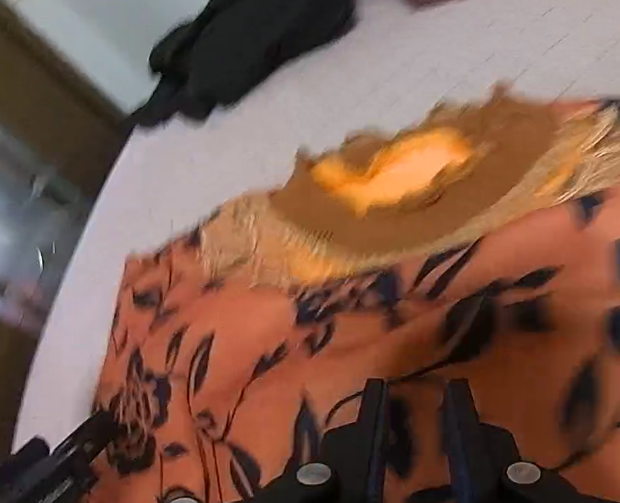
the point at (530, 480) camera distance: 2.5 inches
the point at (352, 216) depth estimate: 8.7 inches
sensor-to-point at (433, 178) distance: 7.8 inches
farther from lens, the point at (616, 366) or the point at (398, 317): The point at (398, 317)
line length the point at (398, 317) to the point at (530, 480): 3.7 inches
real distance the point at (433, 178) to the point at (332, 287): 2.8 inches
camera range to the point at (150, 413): 8.7 inches
